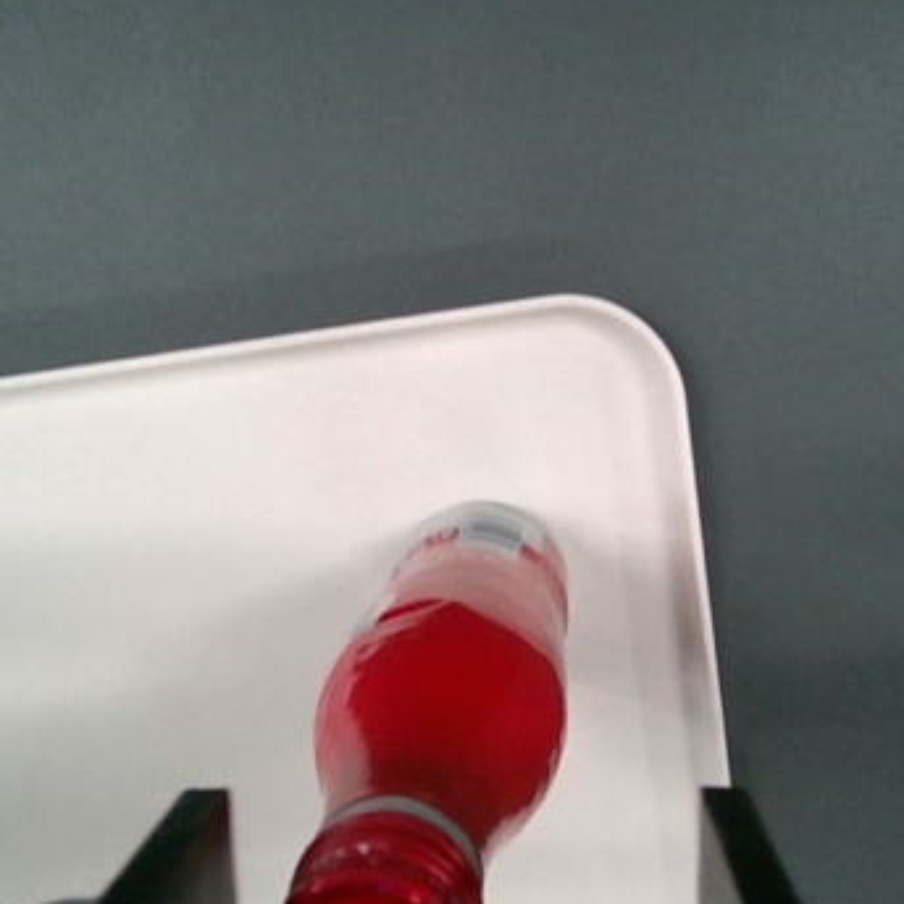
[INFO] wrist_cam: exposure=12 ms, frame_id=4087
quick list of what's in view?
A red bottle with a red cap, a white tray, a dark grey surface, and two dark gripper fingers at the bottom edge.
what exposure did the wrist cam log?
12 ms
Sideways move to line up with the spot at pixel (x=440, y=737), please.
0.004m to the left
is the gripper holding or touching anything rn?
No, the jaws look open and there's a visible gap on both sides, so nothing appears to be held or touched.
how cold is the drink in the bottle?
Can't tell from the photo, since temperature doesn't show in an image.
